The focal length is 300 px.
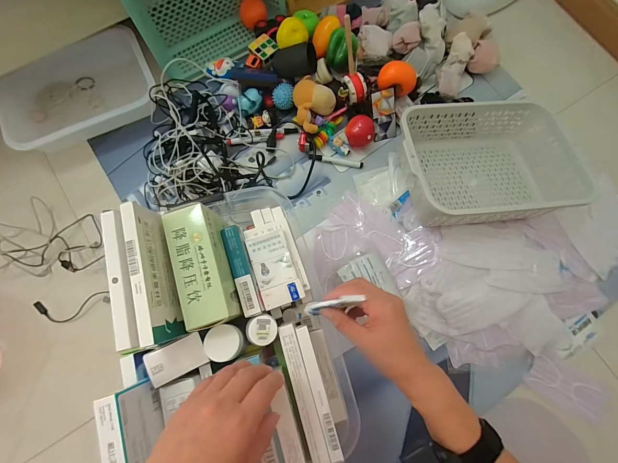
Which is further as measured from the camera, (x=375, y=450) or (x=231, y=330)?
(x=375, y=450)

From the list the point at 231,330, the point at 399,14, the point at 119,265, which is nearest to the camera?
the point at 119,265

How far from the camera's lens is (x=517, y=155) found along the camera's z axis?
2.320 ft

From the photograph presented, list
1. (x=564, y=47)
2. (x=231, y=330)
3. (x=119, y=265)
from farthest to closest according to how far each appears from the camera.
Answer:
(x=564, y=47), (x=231, y=330), (x=119, y=265)

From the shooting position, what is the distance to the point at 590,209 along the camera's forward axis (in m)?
0.68

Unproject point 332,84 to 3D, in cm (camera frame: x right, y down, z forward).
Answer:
(5.6, -35.1, 70.8)

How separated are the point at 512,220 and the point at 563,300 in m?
0.19

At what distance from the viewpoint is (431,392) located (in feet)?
0.94

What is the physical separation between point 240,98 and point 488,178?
60.2 centimetres

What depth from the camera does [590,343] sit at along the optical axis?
630 millimetres

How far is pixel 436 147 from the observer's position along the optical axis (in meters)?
0.71

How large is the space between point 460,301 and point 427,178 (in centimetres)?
27.3

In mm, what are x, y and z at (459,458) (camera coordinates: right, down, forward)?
(138, 207, 271)

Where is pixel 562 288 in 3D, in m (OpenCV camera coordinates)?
(0.527, 0.119, 0.617)

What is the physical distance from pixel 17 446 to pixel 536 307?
1.06 metres

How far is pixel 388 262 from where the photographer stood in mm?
646

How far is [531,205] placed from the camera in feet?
2.11

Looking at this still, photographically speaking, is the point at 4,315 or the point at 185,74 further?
the point at 185,74

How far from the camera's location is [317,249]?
2.153ft

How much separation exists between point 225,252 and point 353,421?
280mm

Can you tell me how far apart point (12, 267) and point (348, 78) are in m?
0.83

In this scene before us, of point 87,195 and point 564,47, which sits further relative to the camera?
point 564,47

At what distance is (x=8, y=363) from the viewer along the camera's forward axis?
60.5 cm
